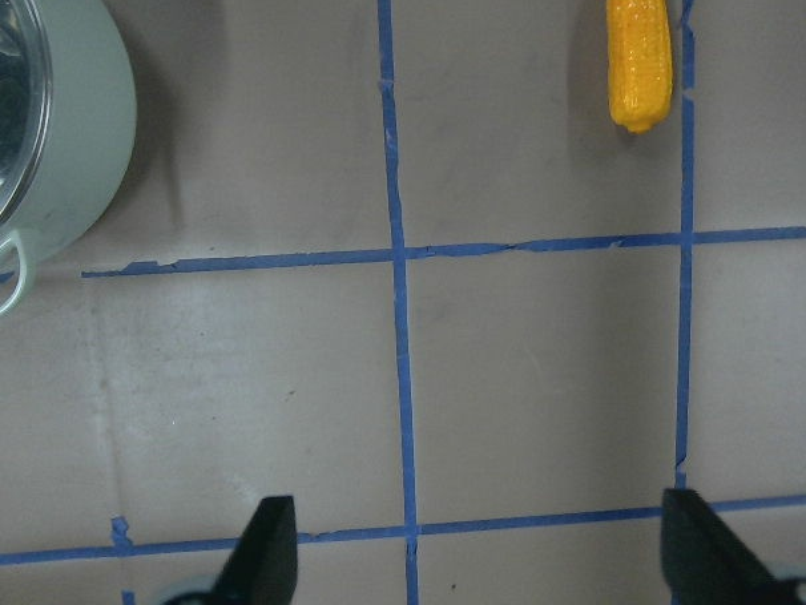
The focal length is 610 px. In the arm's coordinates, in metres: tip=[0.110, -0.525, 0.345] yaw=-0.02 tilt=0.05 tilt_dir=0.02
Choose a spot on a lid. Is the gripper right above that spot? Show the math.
Lid: pixel (21, 160)
Where the gripper would land: (425, 318)
Gap right in the picture ≈ -0.231 m
Gap up in the picture ≈ 0.117 m
Picture right, in the arm's axes = (cos(yaw), sin(yaw)) = (cos(-0.02), sin(-0.02)) = (1.000, -0.020)
Picture up, in the arm's axes = (-sin(yaw), cos(yaw)) = (0.020, 1.000)
Move = gap right × picture right + gap up × picture up = -0.231 × (1.000, -0.020) + 0.117 × (0.020, 1.000) = (-0.229, 0.122) m
Target = tip + move = (0.110, -0.525) + (-0.229, 0.122) = (-0.119, -0.403) m
Distance to move = √((-0.229)² + 0.122²) = 0.259 m
Lined up (within 0.02 m)? 0.259 ≥ 0.02, so no
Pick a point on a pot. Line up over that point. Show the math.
Pot: pixel (67, 79)
Where the gripper would land: (425, 318)
Gap right in the picture ≈ -0.207 m
Gap up in the picture ≈ 0.164 m
Picture right, in the arm's axes = (cos(yaw), sin(yaw)) = (cos(-0.02), sin(-0.02)) = (1.000, -0.020)
Picture up, in the arm's axes = (-sin(yaw), cos(yaw)) = (0.020, 1.000)
Move = gap right × picture right + gap up × picture up = -0.207 × (1.000, -0.020) + 0.164 × (0.020, 1.000) = (-0.204, 0.168) m
Target = tip + move = (0.110, -0.525) + (-0.204, 0.168) = (-0.094, -0.357) m
Distance to move = √((-0.204)² + 0.168²) = 0.264 m
Already lined up (within 0.02 m)? 0.264 ≥ 0.02, so no
